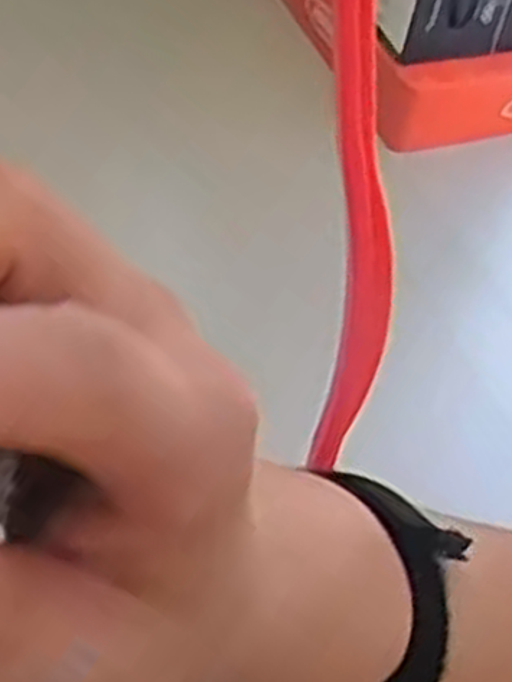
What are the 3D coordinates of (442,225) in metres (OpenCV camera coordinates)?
(0.255, -0.160, 1.569)

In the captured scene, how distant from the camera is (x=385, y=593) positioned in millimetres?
272

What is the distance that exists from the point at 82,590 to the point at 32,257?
0.05m

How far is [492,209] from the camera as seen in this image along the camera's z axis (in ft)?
5.35

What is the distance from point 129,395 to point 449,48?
63.26 inches

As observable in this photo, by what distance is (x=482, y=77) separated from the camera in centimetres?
166.1

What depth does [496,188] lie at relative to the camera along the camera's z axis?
1.66 metres

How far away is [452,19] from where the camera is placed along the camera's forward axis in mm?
1614

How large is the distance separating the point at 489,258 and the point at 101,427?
1.48m

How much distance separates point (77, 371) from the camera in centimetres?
13.7

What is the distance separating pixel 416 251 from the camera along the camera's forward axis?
5.038 feet

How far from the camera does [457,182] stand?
5.355 feet

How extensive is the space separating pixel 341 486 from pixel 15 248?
0.16 m

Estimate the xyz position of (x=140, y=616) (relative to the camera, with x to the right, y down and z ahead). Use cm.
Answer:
(-1.8, 4.2, 18.0)

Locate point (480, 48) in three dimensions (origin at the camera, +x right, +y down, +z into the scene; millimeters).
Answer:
(334, -436, 1674)

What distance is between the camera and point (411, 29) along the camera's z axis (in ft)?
5.32
